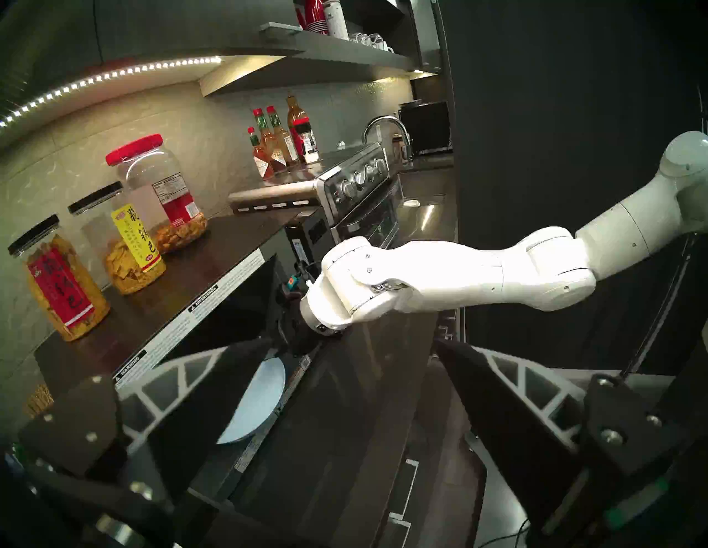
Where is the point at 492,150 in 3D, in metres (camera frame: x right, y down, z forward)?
(0.411, -0.356, 0.740)

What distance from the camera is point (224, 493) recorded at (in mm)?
361

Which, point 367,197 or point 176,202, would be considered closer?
point 176,202

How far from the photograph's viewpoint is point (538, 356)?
1214 millimetres

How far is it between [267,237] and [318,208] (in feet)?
0.42

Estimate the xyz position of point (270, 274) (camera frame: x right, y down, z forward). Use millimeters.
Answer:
(-144, 5, 468)

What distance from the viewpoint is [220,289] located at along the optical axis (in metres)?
0.37

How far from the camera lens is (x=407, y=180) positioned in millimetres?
1830

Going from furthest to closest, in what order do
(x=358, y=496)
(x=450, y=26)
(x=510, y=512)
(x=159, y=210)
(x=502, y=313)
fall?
(x=502, y=313), (x=510, y=512), (x=450, y=26), (x=159, y=210), (x=358, y=496)

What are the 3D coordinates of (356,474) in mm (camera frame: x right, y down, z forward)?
(6, 314, 385)

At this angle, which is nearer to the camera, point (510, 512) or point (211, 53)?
point (211, 53)

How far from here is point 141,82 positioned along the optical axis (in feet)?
1.51

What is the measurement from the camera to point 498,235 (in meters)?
0.89

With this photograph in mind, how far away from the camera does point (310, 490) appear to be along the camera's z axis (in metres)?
0.38

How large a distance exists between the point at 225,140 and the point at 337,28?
1.883 feet

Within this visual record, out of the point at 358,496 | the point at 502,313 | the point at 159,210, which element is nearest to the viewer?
the point at 358,496

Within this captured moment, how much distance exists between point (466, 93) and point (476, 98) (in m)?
0.03

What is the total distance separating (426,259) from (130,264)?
45.7cm

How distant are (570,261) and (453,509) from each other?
43.56 inches

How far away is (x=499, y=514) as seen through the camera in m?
0.77

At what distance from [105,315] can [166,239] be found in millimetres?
208

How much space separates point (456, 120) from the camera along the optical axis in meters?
0.73
